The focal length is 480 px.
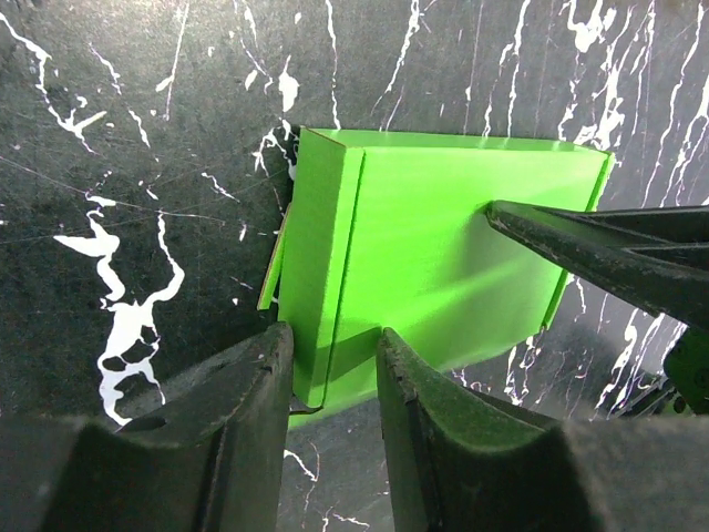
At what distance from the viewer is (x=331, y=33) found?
4.98 inches

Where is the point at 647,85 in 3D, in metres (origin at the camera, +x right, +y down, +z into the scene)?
(0.140, -0.086, 0.231)

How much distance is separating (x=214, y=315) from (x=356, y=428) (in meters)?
0.10

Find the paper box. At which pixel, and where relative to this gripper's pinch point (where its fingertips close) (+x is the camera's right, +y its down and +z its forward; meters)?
(455, 244), offset (0.039, -0.026, 0.005)

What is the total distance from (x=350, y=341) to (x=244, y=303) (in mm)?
34

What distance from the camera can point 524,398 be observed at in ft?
0.99

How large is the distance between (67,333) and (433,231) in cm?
10.3

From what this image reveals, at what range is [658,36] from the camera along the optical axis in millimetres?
219

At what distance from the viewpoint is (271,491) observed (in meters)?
0.10

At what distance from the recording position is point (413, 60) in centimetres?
14.6

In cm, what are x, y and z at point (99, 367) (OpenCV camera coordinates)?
(-6.9, 2.7, 12.6)

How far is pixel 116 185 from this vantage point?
110 millimetres

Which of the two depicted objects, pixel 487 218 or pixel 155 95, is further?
pixel 487 218

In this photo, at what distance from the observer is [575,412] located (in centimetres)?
36.9

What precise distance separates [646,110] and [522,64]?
0.11 m

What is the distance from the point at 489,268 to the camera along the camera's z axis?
170mm

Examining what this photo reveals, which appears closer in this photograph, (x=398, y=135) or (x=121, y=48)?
(x=121, y=48)

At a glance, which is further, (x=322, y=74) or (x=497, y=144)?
(x=497, y=144)
